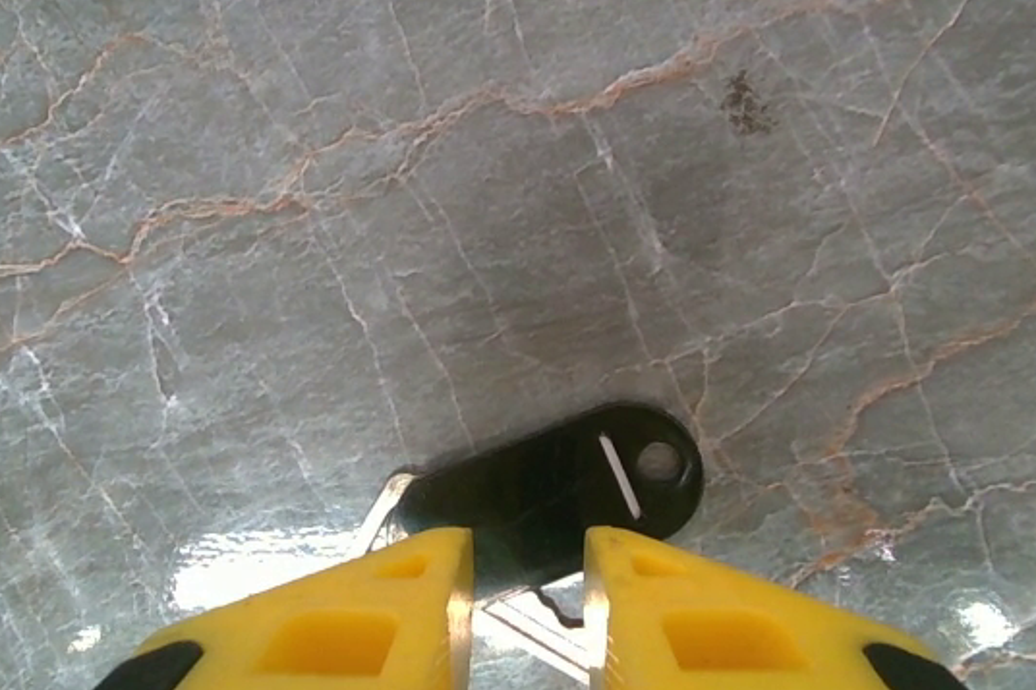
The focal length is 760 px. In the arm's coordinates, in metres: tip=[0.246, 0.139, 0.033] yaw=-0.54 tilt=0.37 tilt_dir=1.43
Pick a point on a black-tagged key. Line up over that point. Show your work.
Black-tagged key: at (621, 466)
Where the gripper would land: (549, 501)
Error right in the image: about 0.009 m
Error up in the image: about 0.006 m
Image right, in the arm's axes = (cos(yaw), sin(yaw)) = (cos(-0.54), sin(-0.54)) = (0.858, -0.514)
Image up, in the arm's axes = (-sin(yaw), cos(yaw)) = (0.514, 0.858)
Move = error right * image right + error up * image up = 0.009 * (0.858, -0.514) + 0.006 * (0.514, 0.858) = (0.011, 0.001) m
Goal = tip + move = (0.246, 0.139) + (0.011, 0.001) = (0.257, 0.140) m
Distance to move = sqrt(0.011^2 + 0.001^2) = 0.011 m
Already lined up (within 0.02 m)? 0.011 < 0.02, so yes
